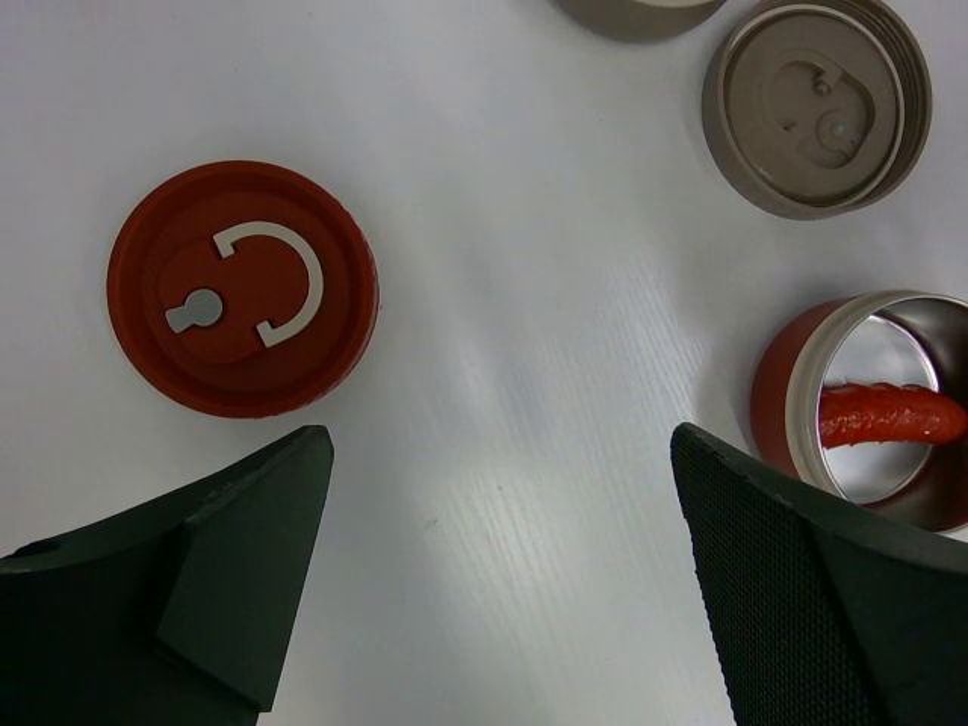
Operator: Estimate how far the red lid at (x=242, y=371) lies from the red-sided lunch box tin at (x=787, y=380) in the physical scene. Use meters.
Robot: Approximately 0.247 m.
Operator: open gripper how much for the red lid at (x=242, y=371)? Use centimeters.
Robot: Approximately 11.4 cm.
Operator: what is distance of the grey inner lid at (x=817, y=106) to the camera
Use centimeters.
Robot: Approximately 30.6 cm.
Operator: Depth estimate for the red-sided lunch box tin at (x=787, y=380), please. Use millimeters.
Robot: Approximately 270 mm.
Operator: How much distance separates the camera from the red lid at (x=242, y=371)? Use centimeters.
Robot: Approximately 26.3 cm.
